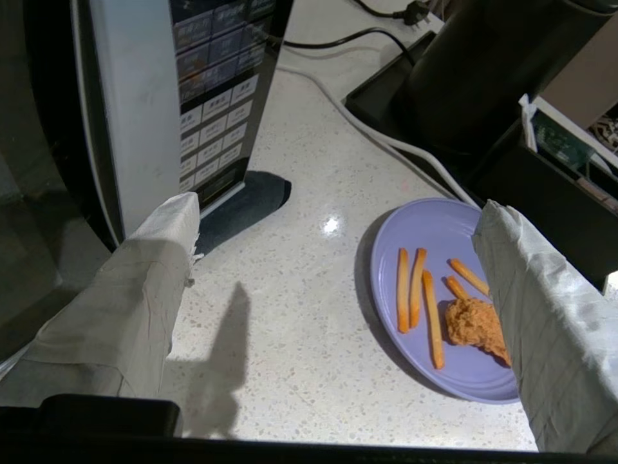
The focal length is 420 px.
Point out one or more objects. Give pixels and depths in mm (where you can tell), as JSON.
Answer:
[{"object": "dark appliance", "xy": [561, 187], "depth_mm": 365}, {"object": "white cable", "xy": [376, 136]}]

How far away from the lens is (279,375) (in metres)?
0.30

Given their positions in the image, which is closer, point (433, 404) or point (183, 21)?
point (183, 21)

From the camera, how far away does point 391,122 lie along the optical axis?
17.23 inches

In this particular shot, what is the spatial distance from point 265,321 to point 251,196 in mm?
102

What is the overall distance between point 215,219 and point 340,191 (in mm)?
129

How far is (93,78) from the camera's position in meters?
0.13

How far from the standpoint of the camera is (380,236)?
1.171 ft

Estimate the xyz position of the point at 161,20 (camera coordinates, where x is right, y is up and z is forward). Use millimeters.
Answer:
(-48, 69, 133)

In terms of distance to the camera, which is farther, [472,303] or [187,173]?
[472,303]

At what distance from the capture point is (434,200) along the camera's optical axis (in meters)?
0.39

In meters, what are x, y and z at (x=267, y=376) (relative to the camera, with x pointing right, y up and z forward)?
(-0.031, -0.105, 0.301)

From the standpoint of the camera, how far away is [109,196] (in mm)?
173

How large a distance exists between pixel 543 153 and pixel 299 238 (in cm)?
24.0

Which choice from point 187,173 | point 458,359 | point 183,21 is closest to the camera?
point 183,21

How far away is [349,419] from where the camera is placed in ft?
0.99

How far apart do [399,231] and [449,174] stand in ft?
0.29

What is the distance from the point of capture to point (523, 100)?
35.6 centimetres
